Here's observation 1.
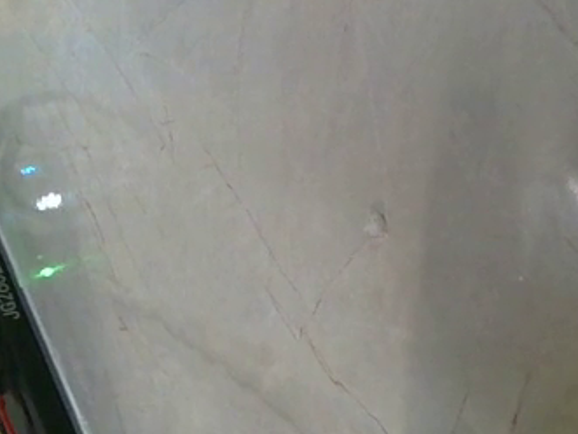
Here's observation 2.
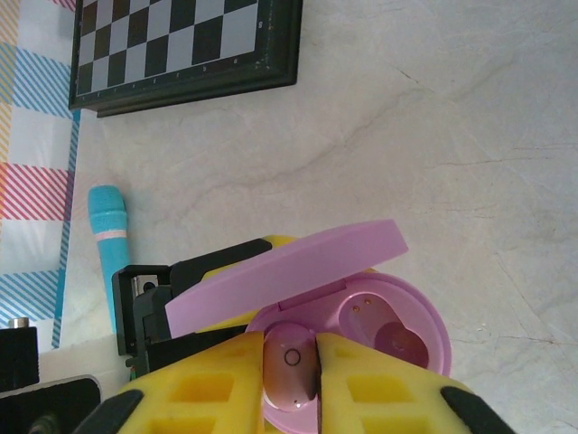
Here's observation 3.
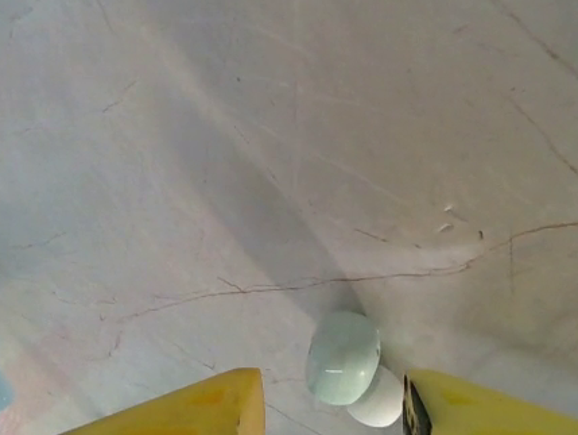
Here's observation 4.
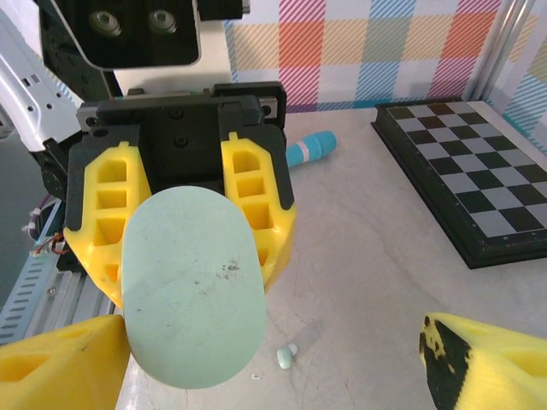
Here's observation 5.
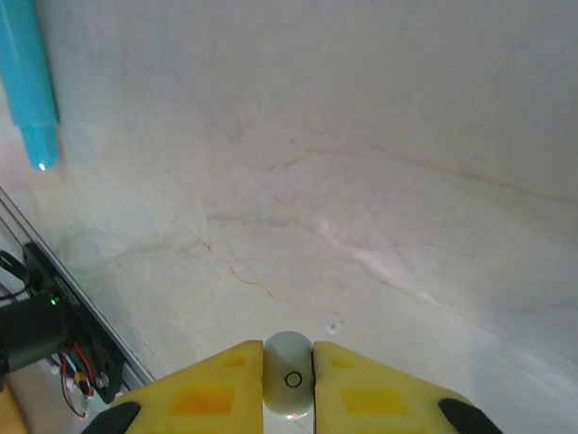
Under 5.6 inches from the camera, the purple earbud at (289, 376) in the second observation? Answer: yes
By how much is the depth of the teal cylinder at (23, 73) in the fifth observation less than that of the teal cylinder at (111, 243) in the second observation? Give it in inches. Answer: 6.2 inches
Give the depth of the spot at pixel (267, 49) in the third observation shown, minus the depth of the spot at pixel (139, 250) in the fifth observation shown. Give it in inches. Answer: -7.1 inches
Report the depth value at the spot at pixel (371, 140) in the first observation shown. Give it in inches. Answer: approx. 4.0 inches
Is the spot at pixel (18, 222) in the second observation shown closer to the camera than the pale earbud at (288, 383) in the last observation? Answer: no
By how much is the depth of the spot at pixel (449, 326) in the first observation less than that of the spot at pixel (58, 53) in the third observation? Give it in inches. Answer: 1.2 inches
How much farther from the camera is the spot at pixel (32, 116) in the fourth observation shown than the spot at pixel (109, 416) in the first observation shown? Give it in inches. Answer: 5.2 inches
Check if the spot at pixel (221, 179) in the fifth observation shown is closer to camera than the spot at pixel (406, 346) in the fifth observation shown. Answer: no
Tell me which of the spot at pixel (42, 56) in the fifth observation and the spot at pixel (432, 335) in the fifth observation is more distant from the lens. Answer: the spot at pixel (42, 56) in the fifth observation
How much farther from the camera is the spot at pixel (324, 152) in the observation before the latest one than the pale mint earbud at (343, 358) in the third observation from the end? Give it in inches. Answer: 18.6 inches
